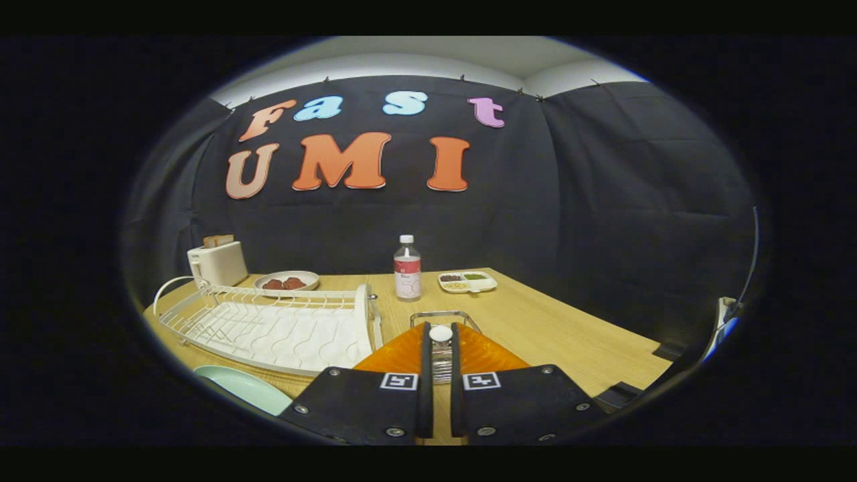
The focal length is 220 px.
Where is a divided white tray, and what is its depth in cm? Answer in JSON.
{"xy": [467, 281], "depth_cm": 57.5}
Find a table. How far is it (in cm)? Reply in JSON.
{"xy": [569, 335], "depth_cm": 32.1}
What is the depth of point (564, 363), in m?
0.248
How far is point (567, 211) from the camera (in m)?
0.730
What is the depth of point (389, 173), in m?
0.657
